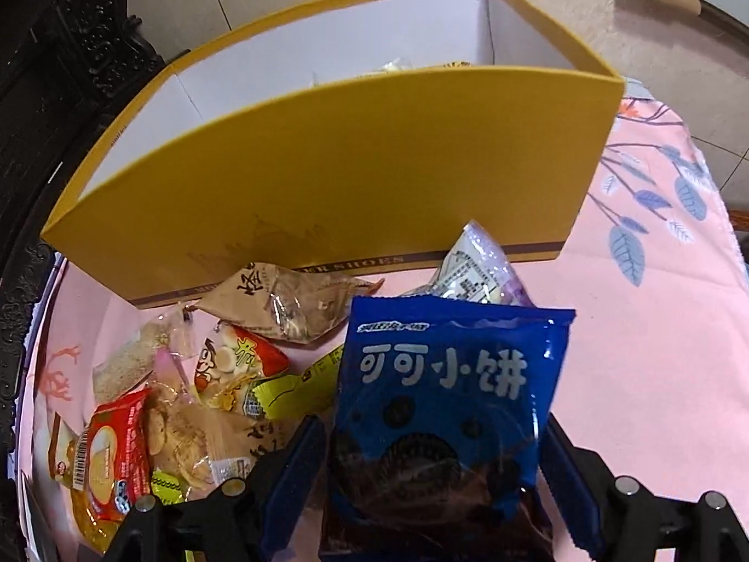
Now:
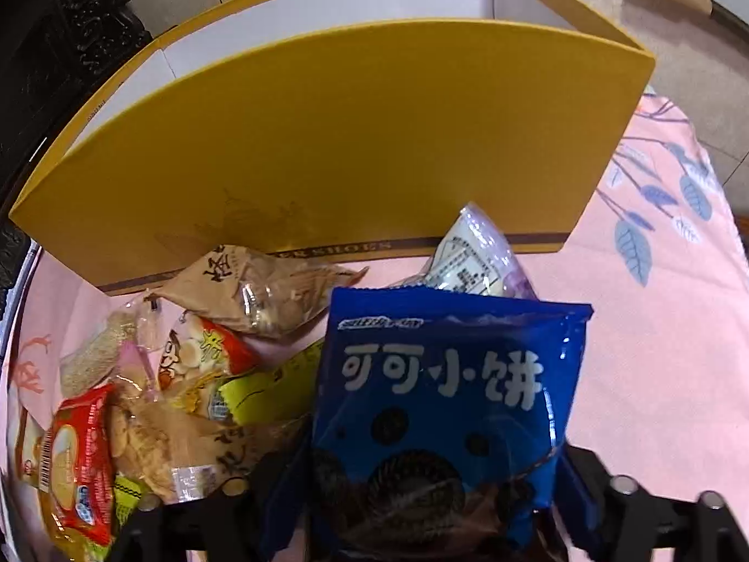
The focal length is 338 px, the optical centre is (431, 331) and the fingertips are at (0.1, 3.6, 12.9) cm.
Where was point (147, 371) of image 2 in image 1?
[181, 376]
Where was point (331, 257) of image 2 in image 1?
[351, 271]
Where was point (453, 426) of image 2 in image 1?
[451, 412]
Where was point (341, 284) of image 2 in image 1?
[360, 294]
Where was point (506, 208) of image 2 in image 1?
[505, 223]
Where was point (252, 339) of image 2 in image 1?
[283, 345]
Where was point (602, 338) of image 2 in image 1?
[598, 336]
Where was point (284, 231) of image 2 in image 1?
[309, 249]
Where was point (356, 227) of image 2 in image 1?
[372, 244]
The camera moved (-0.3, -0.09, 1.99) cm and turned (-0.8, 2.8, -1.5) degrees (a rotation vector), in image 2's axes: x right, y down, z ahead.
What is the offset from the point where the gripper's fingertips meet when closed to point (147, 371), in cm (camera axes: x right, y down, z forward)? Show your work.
Same point in image 1: (181, 376)
Lens distortion: too large to triangulate
Depth ≈ 14.1 cm
Right of the camera ≈ -16.4 cm
Down from the camera ≈ 2.3 cm
From the fingertips = (right, down, depth) - fingertips = (-16.4, 2.3, 14.1) - (0.1, 3.6, 12.9) = (-16.5, -1.3, 1.2) cm
Between the fingers? no
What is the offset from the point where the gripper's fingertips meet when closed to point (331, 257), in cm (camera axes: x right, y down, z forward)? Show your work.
Same point in image 1: (351, 271)
Lens distortion: small
With the camera's turn undone = (351, 271) rotated by (0.8, -2.8, 1.5) degrees = (335, 263)
Parallax in y = 263 - 257 = 6 px, too small to triangulate
Depth ≈ 16.0 cm
Right of the camera ≈ -5.0 cm
Down from the camera ≈ -3.7 cm
From the fingertips = (right, down, depth) - fingertips = (-5.0, -3.7, 16.0) - (0.1, 3.6, 12.9) = (-5.1, -7.3, 3.1) cm
Between the fingers? no
